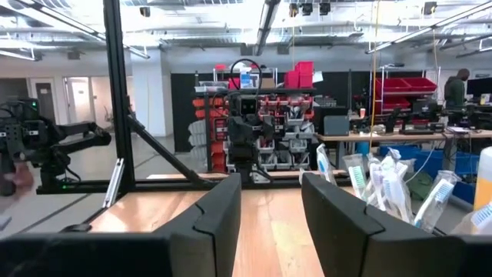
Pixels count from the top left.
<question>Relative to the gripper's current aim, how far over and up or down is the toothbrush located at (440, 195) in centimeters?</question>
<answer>Right 25 centimetres / down 13 centimetres</answer>
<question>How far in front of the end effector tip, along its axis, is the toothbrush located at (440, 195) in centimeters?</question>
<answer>Approx. 19 centimetres</answer>
